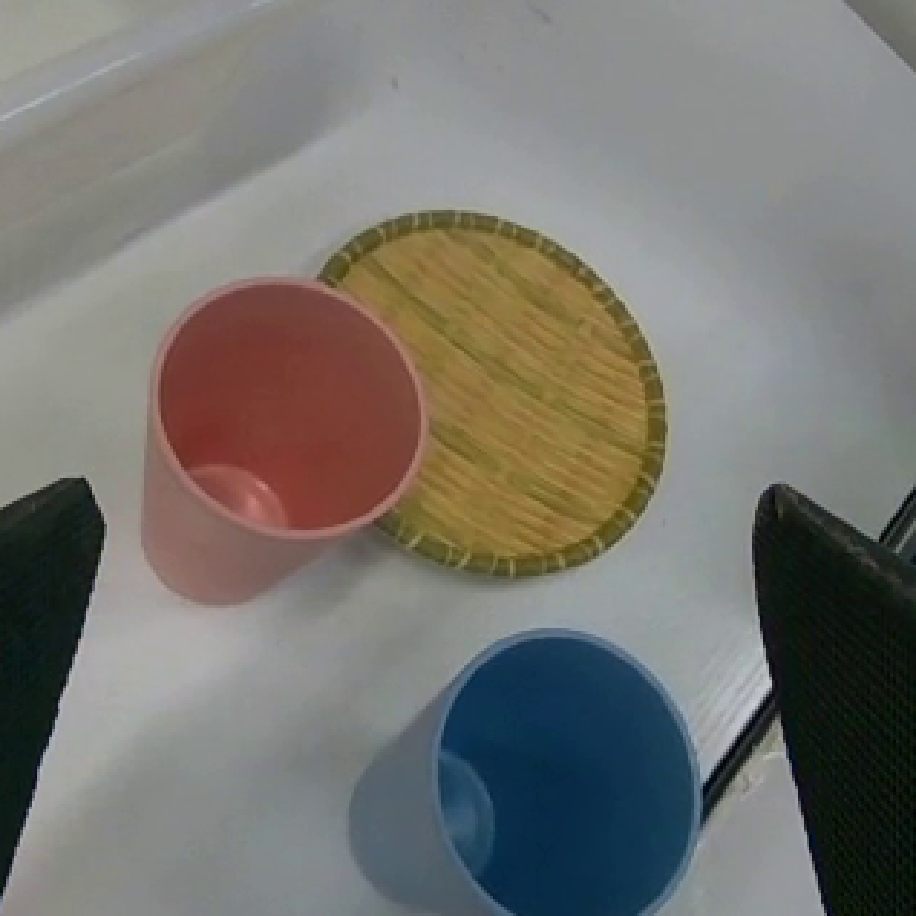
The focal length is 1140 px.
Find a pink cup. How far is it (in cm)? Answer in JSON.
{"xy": [286, 398], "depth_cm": 40.7}
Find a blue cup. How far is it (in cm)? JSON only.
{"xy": [531, 807], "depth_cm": 41.1}
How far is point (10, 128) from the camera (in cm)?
35.2
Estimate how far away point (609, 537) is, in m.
0.493
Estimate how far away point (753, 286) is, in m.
0.619
